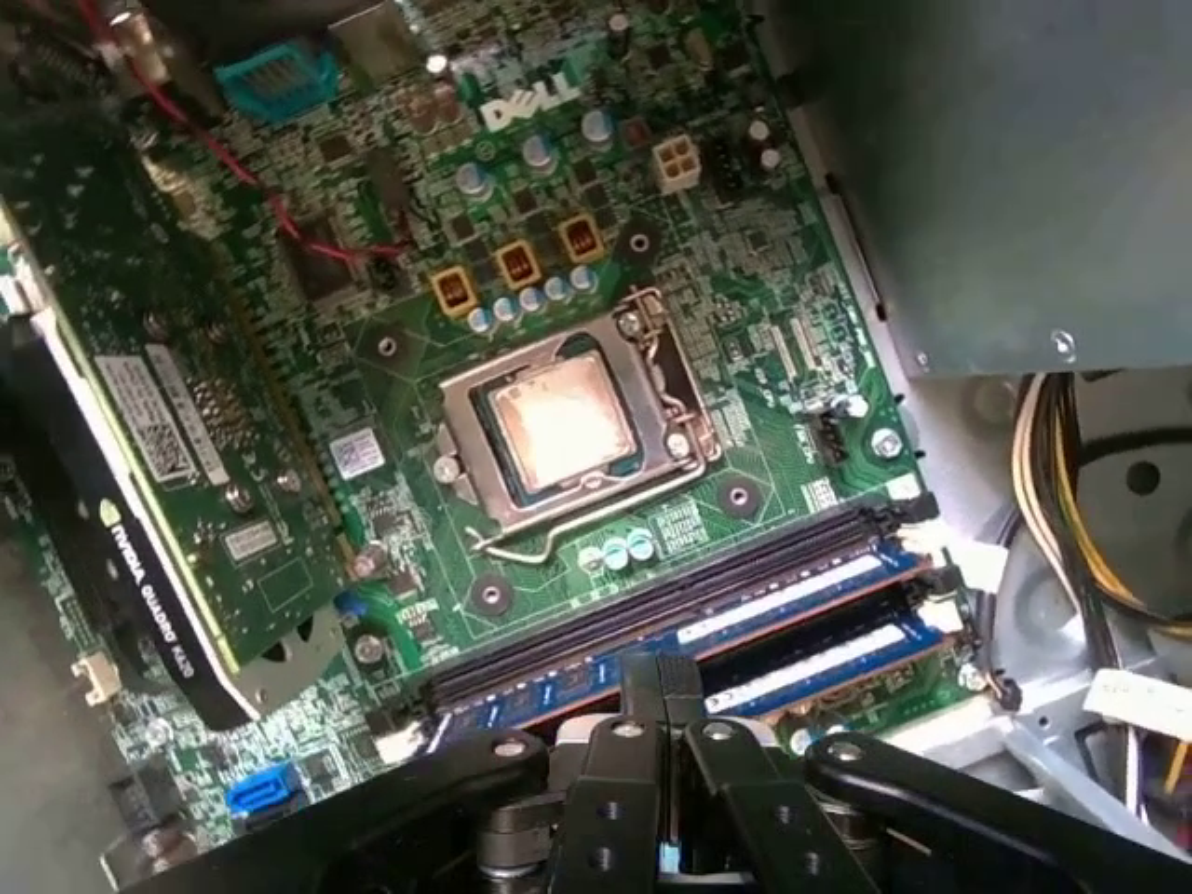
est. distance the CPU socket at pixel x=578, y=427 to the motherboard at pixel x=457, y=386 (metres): 0.035
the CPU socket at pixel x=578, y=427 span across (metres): 0.051
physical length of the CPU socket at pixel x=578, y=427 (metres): 0.073
